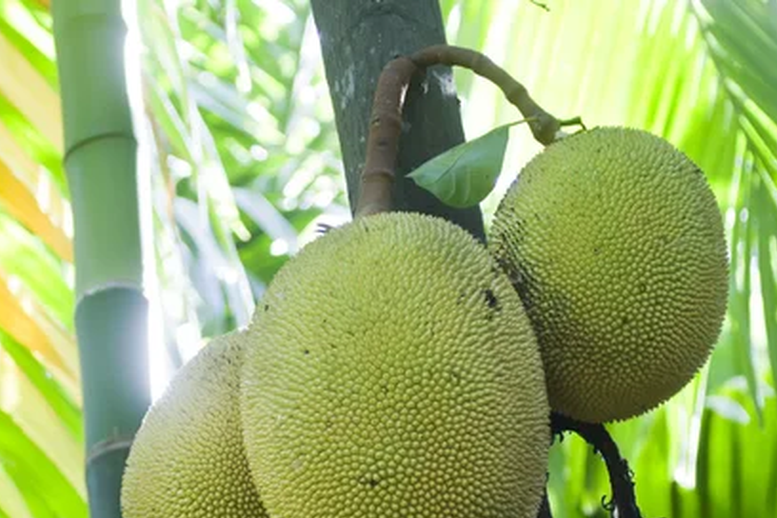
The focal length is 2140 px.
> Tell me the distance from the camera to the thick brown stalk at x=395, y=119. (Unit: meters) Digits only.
2.0
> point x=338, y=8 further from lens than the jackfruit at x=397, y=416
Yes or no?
Yes.
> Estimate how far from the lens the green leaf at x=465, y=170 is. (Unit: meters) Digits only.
1.9
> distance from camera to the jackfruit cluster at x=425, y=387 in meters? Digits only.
1.8
